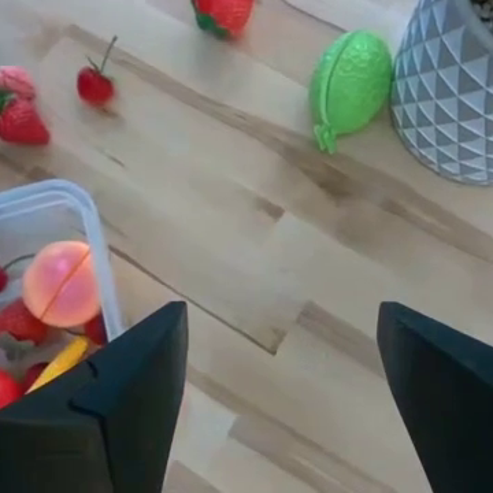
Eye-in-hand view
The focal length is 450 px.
(1) After a left-right flip of the image, is the green fruit at x=351, y=82 to the left or right of the orange round fruit at x=60, y=286?
Solution: left
(2) Which way should the orange round fruit at x=60, y=286 slide to reach the nearer side edge of the photo, left or right?
Solution: left
